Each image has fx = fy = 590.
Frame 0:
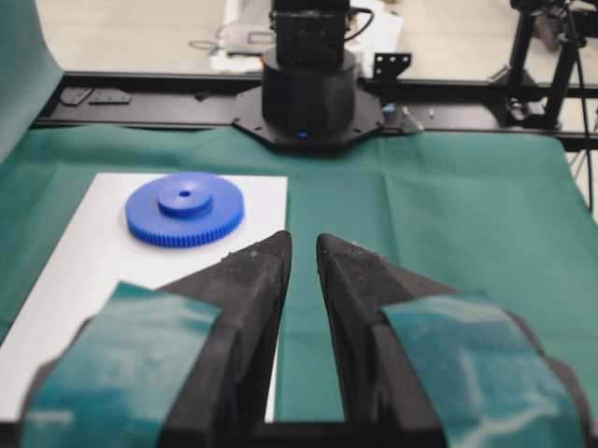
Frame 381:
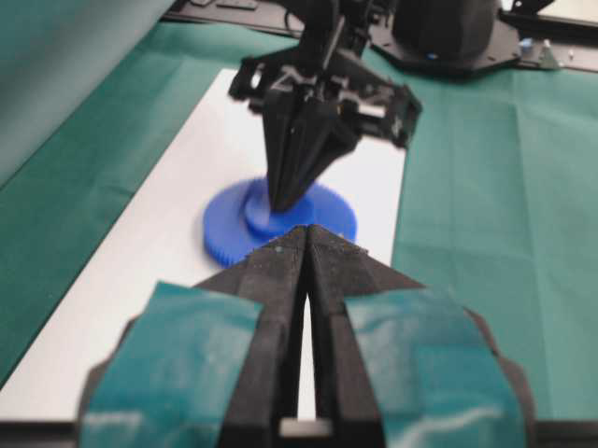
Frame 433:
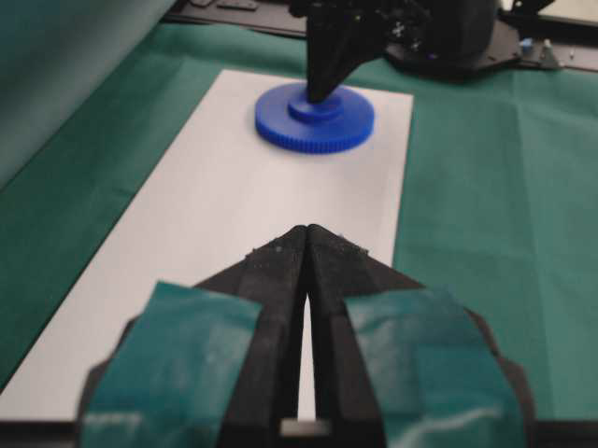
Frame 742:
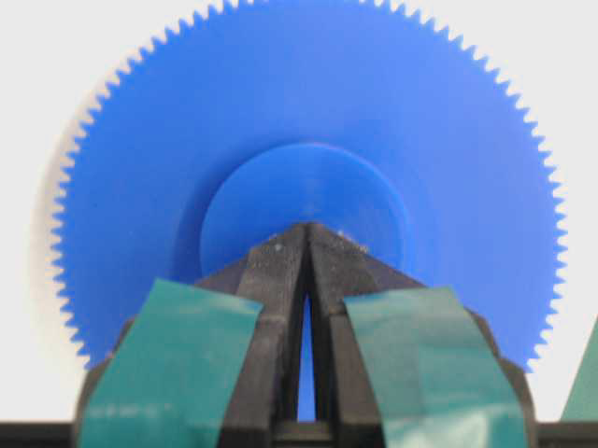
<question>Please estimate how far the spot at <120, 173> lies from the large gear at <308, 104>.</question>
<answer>53 mm</answer>
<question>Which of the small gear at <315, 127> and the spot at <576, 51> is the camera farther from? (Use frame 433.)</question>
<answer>The spot at <576, 51></answer>
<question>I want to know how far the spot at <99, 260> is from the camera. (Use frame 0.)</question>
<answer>527 mm</answer>
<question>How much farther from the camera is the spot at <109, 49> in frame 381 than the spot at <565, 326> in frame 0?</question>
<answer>166 mm</answer>
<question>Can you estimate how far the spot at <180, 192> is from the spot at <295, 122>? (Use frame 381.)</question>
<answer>145 mm</answer>
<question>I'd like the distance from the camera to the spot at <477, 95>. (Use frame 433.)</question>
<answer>634 mm</answer>
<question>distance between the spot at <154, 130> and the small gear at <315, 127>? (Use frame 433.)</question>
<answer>150 mm</answer>
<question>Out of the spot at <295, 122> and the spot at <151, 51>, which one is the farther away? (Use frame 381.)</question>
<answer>The spot at <151, 51></answer>
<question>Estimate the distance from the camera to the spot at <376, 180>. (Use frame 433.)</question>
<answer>504 mm</answer>
